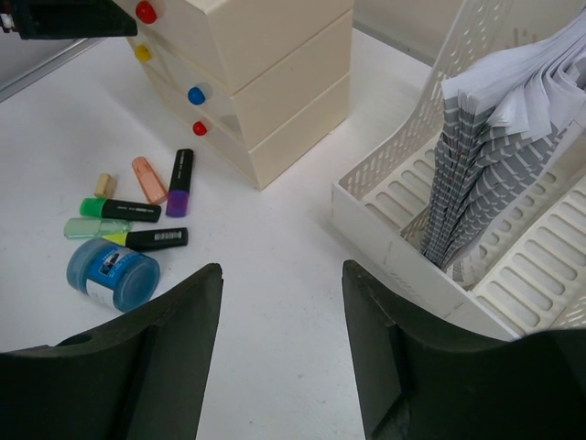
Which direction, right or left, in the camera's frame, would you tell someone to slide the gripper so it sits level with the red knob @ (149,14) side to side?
left

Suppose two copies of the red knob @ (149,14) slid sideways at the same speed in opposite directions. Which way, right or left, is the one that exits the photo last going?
right

